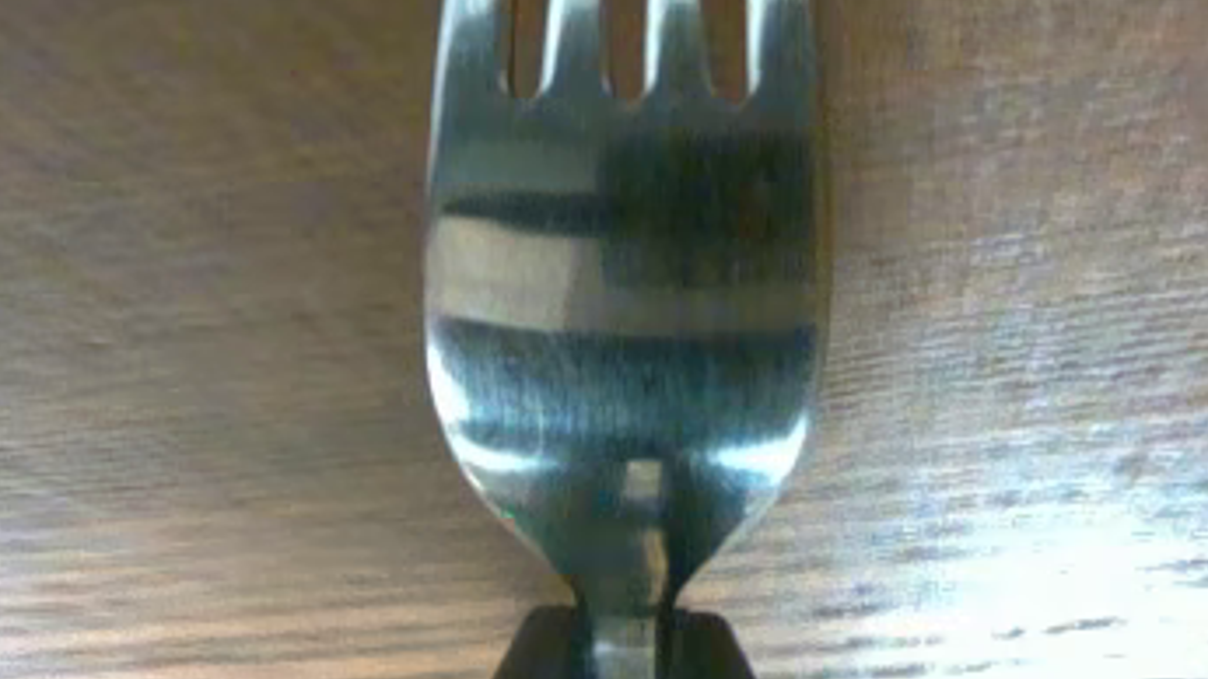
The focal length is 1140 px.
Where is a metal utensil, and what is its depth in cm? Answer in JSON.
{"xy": [621, 215], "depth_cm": 8.3}
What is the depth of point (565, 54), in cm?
8.4
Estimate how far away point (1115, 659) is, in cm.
10.1
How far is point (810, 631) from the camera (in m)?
0.10
